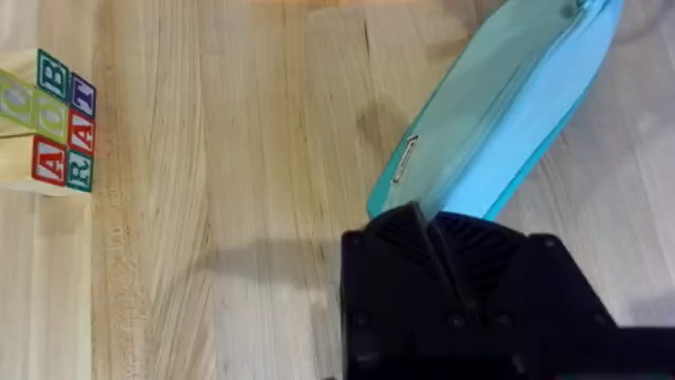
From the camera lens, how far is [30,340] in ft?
0.924

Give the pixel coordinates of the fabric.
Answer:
[506, 106]

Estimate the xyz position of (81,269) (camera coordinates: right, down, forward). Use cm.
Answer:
(-19.0, 5.7, 28.9)

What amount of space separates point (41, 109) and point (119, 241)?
10.4 cm

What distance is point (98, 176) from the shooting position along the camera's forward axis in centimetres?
30.3

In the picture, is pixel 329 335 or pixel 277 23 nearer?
pixel 329 335

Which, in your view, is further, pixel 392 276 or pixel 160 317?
pixel 160 317

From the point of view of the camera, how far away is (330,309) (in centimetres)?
27.2

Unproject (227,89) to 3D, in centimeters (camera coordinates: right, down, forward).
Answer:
(-8.7, -8.5, 31.2)

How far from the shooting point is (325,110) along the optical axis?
303mm

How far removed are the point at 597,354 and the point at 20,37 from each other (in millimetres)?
448

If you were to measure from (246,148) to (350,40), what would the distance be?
0.122 m

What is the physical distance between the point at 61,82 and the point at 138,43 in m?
0.074

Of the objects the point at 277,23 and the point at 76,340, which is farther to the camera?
the point at 277,23

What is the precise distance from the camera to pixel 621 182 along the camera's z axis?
0.915 ft

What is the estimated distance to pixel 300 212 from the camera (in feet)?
0.944

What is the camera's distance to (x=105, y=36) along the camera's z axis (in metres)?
0.330

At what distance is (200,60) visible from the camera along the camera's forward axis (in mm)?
319
